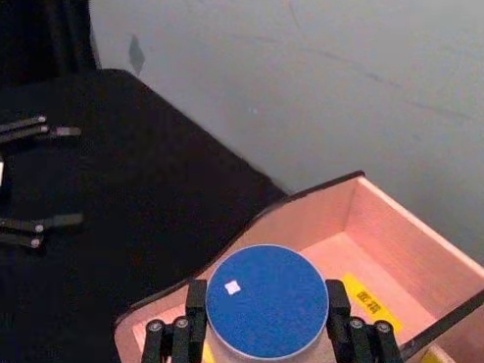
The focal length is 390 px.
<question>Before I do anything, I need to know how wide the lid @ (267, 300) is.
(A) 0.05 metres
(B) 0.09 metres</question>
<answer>A</answer>
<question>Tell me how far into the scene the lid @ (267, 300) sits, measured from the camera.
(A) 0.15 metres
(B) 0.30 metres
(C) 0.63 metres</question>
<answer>A</answer>
